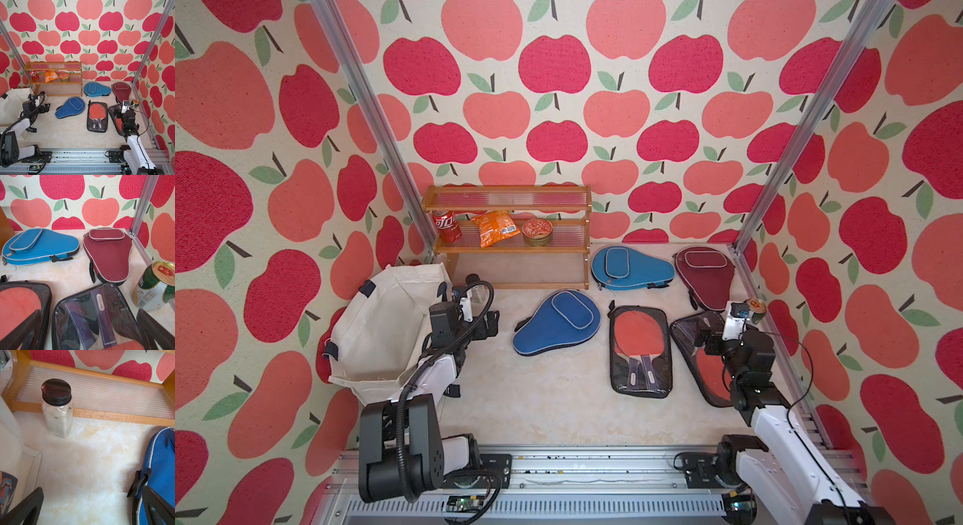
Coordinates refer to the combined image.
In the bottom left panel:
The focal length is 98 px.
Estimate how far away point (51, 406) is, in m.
0.146
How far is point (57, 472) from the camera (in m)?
0.186
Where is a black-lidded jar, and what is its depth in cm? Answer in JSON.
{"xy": [57, 407], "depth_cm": 14.7}
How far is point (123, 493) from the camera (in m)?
0.191
